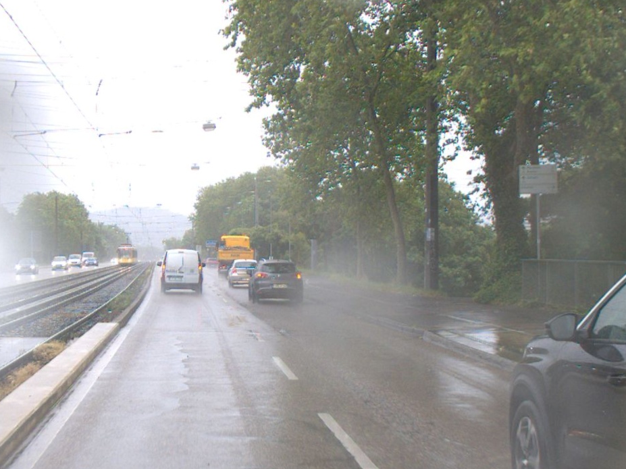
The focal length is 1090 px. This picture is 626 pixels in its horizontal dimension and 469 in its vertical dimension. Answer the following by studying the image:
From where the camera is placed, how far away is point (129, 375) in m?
13.9

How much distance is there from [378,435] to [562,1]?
16.9 metres

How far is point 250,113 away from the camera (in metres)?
35.5

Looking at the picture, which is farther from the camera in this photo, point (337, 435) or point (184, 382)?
point (184, 382)

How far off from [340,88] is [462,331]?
71.3 feet

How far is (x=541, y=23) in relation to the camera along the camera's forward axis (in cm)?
2296

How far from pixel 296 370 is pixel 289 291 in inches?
809

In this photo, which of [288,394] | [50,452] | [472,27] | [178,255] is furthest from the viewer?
[178,255]

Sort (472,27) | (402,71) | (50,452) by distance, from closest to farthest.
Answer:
(50,452) < (472,27) < (402,71)

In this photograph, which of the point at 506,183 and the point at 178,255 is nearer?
the point at 506,183

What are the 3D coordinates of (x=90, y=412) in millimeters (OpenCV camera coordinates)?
(-2186, 1673, 10588)

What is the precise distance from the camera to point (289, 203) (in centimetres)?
5675

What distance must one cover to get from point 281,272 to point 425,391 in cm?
2325

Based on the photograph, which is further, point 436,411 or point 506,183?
point 506,183

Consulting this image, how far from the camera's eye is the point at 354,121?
139 feet

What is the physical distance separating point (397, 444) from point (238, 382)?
4515mm

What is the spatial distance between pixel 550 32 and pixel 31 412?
17.3m

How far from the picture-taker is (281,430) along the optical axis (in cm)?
960

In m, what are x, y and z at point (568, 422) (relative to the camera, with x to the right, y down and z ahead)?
(1.46, 1.03, 6.41)

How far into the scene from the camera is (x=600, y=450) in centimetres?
575

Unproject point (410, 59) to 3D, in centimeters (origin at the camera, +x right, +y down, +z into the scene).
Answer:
(406, -699, 4647)

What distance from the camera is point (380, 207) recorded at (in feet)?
173

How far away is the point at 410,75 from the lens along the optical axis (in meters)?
48.7
